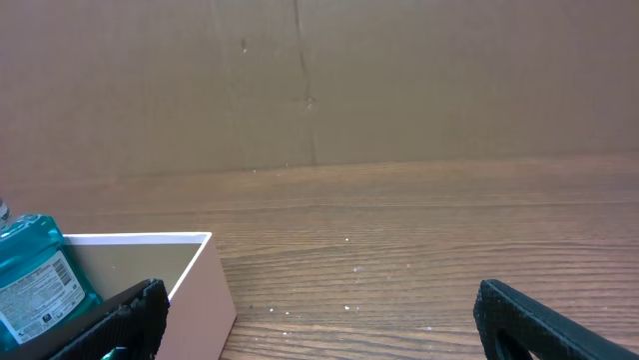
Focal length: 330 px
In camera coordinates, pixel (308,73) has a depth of 56 cm.
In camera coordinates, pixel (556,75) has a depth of 52 cm.
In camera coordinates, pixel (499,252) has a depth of 37 cm.
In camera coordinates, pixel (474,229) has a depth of 41 cm.
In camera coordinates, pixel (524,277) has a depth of 33 cm.
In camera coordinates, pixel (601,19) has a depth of 48 cm.
